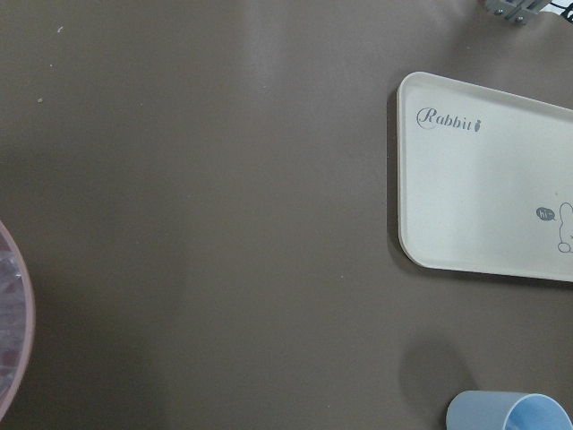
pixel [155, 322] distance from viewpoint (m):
0.342
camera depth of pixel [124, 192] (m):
0.357
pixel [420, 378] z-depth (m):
0.400
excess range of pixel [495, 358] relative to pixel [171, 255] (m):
0.072
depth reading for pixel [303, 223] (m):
0.399
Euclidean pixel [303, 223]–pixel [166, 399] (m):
0.190
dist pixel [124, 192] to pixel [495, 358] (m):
0.399
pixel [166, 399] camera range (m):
0.332
